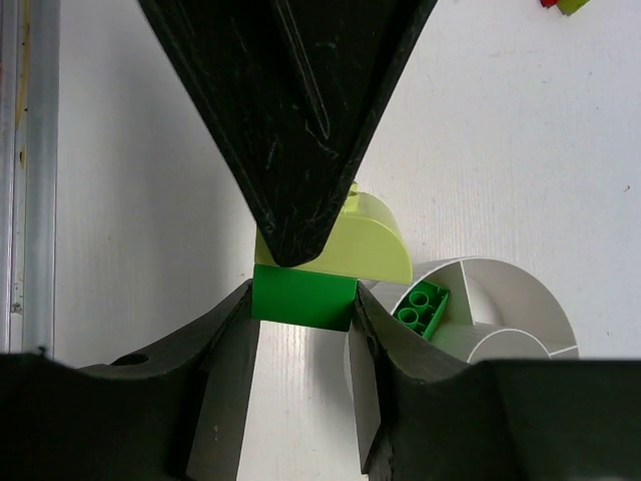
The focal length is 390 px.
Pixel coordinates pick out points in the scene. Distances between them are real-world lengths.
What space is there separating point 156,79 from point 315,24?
0.902 feet

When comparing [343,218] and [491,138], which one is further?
[491,138]

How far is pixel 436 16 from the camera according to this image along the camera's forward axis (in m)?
0.371

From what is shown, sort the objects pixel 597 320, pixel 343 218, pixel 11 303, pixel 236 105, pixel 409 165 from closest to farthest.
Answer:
1. pixel 236 105
2. pixel 343 218
3. pixel 11 303
4. pixel 409 165
5. pixel 597 320

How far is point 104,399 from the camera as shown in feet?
0.151

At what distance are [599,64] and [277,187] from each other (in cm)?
47.1

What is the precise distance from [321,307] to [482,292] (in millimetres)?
242

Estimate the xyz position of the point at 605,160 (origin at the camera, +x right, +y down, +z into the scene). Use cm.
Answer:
(29.3, -8.8, 39.9)

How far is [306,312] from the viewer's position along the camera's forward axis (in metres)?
0.126

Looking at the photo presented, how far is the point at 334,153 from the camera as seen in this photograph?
0.094m

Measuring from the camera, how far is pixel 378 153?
344 millimetres

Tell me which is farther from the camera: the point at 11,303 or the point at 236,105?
the point at 11,303

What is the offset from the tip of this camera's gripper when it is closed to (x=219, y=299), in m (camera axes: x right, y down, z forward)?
(-0.072, 0.024, 0.154)

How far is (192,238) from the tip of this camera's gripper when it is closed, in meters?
0.181

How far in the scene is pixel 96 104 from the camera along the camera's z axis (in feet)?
0.972

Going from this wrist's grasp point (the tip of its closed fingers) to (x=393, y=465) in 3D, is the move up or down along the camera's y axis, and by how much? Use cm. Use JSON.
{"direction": "down", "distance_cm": 2.5}

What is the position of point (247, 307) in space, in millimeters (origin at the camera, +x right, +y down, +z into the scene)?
(-23, 19, 123)

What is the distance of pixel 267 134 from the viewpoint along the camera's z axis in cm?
9.2

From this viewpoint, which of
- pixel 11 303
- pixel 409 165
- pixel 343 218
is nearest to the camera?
pixel 343 218

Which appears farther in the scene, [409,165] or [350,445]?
[409,165]

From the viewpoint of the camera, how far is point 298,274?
122mm

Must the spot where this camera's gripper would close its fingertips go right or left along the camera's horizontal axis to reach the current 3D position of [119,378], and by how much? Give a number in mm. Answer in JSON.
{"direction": "left", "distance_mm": 17}

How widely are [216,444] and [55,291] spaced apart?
10.02 inches

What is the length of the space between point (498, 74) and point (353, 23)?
36.3 cm

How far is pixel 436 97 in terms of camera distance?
14.28 inches

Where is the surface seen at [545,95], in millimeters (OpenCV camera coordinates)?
(226, -151, 390)

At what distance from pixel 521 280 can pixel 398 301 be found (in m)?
0.099
